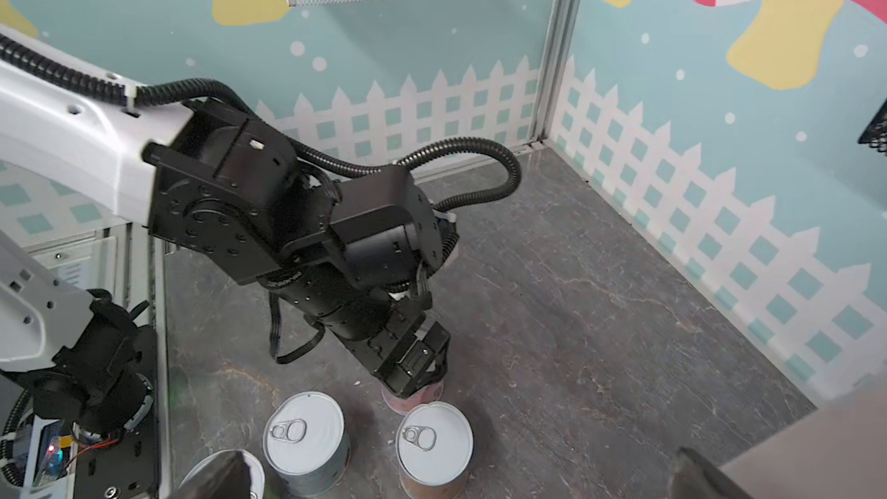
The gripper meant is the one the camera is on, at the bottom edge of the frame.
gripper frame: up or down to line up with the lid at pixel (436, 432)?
It's down in the gripper's frame.
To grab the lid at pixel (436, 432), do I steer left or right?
Easy: left.
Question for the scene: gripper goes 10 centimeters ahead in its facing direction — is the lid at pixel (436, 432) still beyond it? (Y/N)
Y
